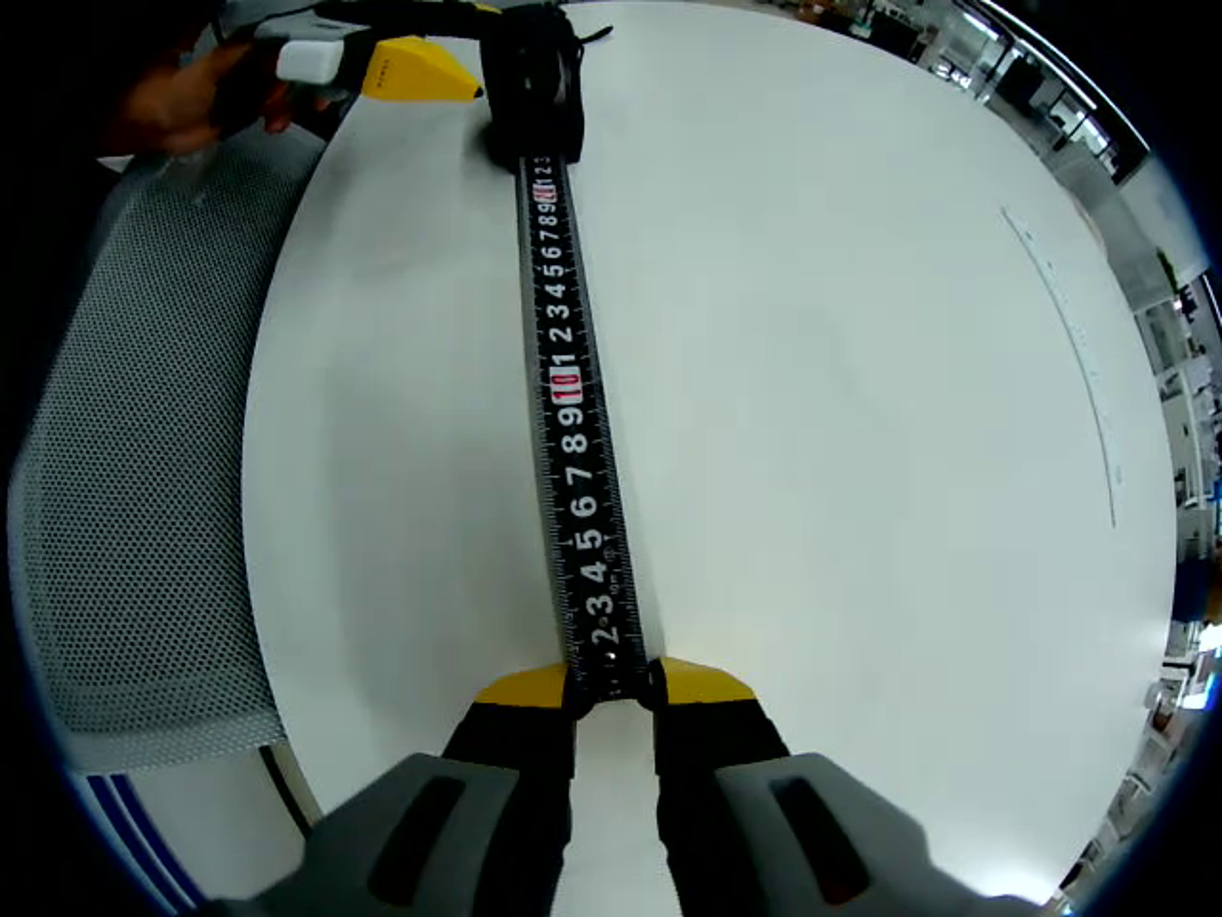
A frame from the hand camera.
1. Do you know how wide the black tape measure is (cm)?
About 2.2cm, judging by the image.
